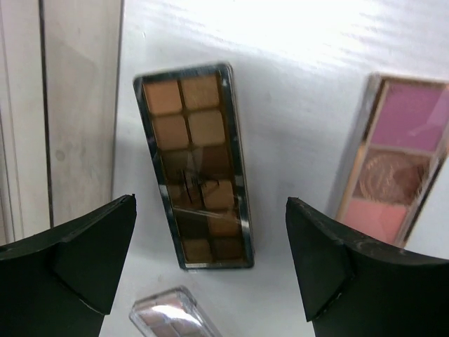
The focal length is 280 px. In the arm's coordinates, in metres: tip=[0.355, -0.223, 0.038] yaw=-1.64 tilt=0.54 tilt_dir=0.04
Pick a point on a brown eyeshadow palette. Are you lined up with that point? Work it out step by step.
Brown eyeshadow palette: at (186, 104)
Where the gripper would land: (212, 187)
Error right in the picture ≈ -0.014 m
Error up in the picture ≈ 0.049 m
Picture right, in the arm's axes = (cos(yaw), sin(yaw)) = (cos(-1.64), sin(-1.64)) = (-0.069, -0.998)
Picture up, in the arm's axes = (-sin(yaw), cos(yaw)) = (0.998, -0.069)
Move = error right × picture right + error up × picture up = -0.014 × (-0.069, -0.998) + 0.049 × (0.998, -0.069) = (0.050, 0.011) m
New position = tip + move = (0.355, -0.223) + (0.050, 0.011) = (0.405, -0.212) m
Length of the move = √(0.050² + 0.011²) = 0.051 m
Lined up (within 0.02 m)? 0.051 ≥ 0.02, so no
